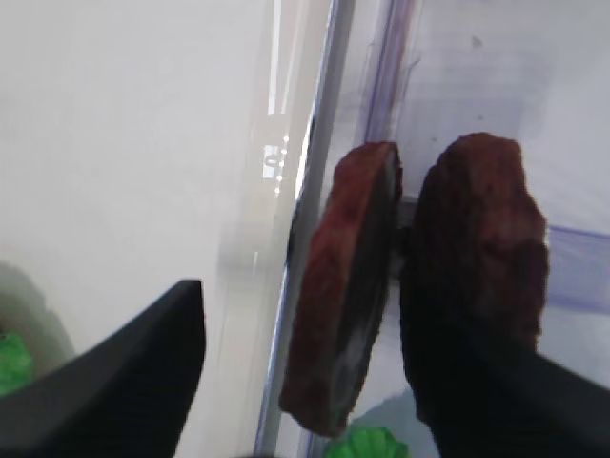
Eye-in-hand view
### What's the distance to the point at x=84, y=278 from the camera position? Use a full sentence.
The range from the camera to the point at x=84, y=278 is 20.4 cm.

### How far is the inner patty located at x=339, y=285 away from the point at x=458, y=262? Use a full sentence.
The inner patty located at x=339, y=285 and the point at x=458, y=262 are 3.6 cm apart.

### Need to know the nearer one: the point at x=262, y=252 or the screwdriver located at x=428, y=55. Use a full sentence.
I'd need a view that shows the screwdriver, and this one doesn't.

